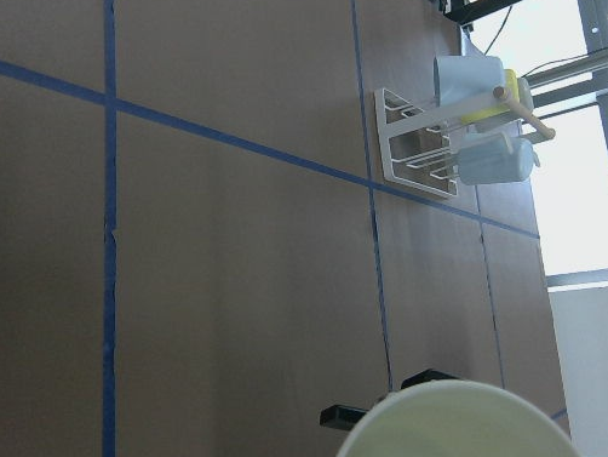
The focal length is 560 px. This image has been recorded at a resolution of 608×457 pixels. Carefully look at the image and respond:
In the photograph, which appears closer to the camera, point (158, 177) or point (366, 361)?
point (158, 177)

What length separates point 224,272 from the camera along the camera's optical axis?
49.5 centimetres

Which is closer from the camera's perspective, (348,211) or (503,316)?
(348,211)

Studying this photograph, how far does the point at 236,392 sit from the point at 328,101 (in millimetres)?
371

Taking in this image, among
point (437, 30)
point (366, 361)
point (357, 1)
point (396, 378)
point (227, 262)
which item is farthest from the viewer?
point (437, 30)

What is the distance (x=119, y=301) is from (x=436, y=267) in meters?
0.568

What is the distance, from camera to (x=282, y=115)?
60.6 cm

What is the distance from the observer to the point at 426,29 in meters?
1.009

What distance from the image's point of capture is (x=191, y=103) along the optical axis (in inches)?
19.60

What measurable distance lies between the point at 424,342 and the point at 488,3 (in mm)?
813

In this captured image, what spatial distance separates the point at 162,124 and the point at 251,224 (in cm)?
12.8

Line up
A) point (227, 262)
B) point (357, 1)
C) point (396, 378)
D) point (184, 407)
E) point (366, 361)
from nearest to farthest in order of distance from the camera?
point (184, 407) → point (227, 262) → point (366, 361) → point (396, 378) → point (357, 1)

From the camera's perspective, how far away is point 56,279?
368mm

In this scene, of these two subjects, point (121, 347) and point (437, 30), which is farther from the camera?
point (437, 30)

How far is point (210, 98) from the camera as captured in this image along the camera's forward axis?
0.518 meters

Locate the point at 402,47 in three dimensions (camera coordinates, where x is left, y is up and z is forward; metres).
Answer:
(-0.158, 0.289, 0.903)

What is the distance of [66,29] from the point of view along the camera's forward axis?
15.94 inches

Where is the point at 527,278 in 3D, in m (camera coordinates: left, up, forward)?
(-0.482, -0.107, 1.234)

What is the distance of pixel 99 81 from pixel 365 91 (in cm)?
43.0

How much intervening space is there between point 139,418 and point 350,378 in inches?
11.14

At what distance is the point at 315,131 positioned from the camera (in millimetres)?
655

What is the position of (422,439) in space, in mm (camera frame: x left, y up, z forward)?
(-51, -91, 246)

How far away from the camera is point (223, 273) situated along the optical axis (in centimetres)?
49.4
